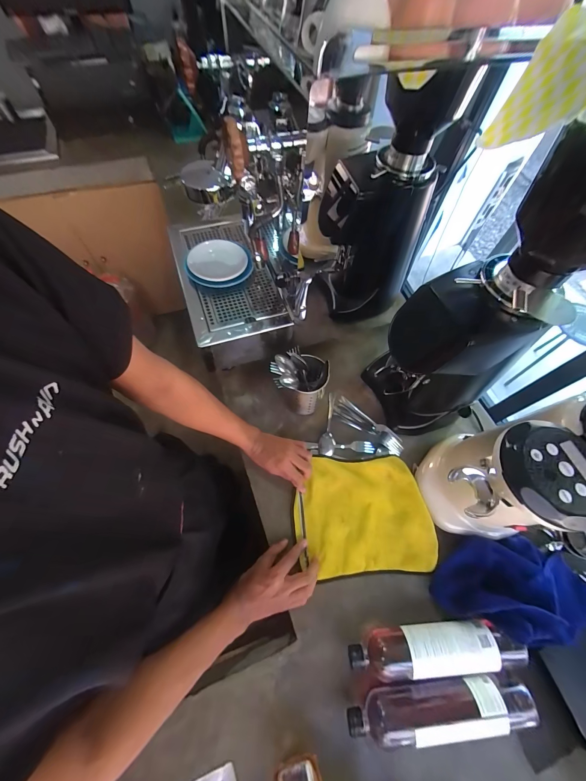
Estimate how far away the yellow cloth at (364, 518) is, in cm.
59.0
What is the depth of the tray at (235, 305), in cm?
67.6
